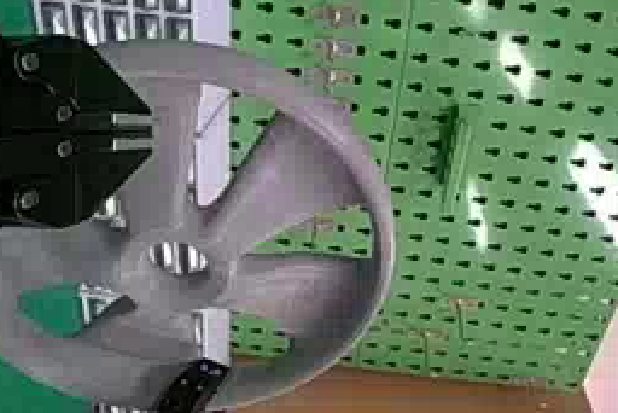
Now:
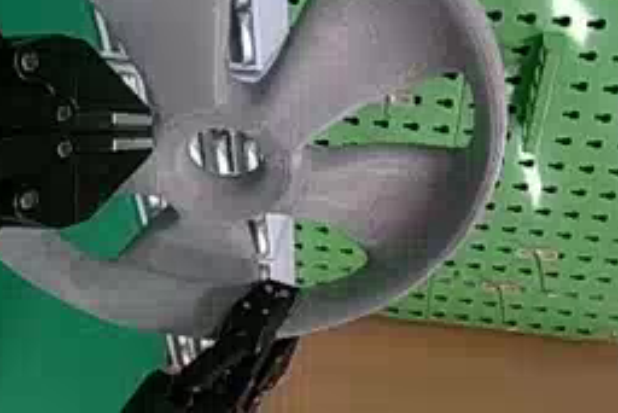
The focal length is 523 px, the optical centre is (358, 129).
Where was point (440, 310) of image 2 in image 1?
[370, 357]
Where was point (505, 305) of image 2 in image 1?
[430, 352]
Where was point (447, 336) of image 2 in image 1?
[376, 384]
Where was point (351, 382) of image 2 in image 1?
out of view
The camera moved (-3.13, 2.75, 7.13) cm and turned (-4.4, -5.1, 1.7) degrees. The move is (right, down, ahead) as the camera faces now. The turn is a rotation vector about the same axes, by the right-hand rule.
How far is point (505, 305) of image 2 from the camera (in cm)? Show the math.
Match in image 1: (430, 352)
Lens distortion: small
Without the rotation = (430, 352) rotated by (4.4, 5.1, -1.7) degrees = (481, 306)
Parallax in x = 481 - 505 = -24 px
Pixels from centre = 481 - 358 = 123 px
Depth = (focal length * move right - pixels from centre * move ahead) / parallax = (523 * (-3.13) - 123 * 7.13) / (-24) = (-1636.99 - 876.99) / (-24) = -2513.98 / (-24) = 104.7 cm
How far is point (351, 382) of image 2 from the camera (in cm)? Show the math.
Match in image 1: out of view, so can't triangulate
Estimated depth ≈ 102.0 cm
